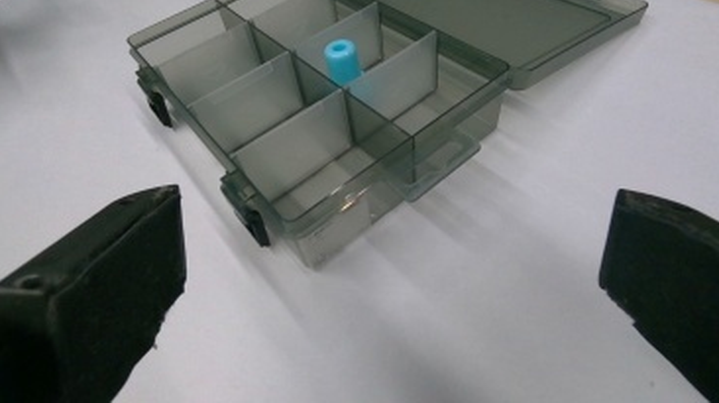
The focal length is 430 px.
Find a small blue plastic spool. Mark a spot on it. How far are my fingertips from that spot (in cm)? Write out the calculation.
Where the fingertips would meet: pixel (382, 192), depth ≈ 11.2 cm
Small blue plastic spool: pixel (338, 52), depth ≈ 23.2 cm
Ahead = object depth − fingertip depth = 23.2 − 11.2 = 12.0 cm
Right of the fingertips ≈ -1.4 cm
Down from the fingertips ≈ -6.9 cm
Total distance = √(ahead² + right² + down²) = √(12.0² + (-1.4)² + (-6.9)²) = 13.9 cm
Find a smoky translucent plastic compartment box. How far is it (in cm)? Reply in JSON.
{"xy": [331, 152], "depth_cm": 22.6}
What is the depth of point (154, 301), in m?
0.07
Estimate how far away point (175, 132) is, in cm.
26.8
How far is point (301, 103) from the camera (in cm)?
26.0
